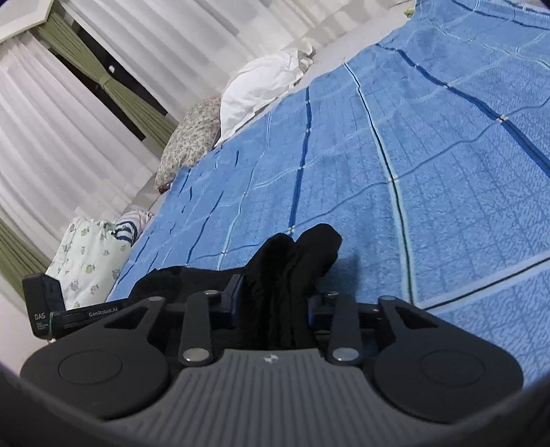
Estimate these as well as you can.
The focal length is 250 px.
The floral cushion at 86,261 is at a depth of 0.79 meters.
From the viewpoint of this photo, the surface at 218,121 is 1.28 meters away.
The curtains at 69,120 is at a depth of 1.31 meters.
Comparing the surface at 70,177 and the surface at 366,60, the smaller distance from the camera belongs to the surface at 366,60.
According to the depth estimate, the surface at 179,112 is 1.75 meters from the camera.
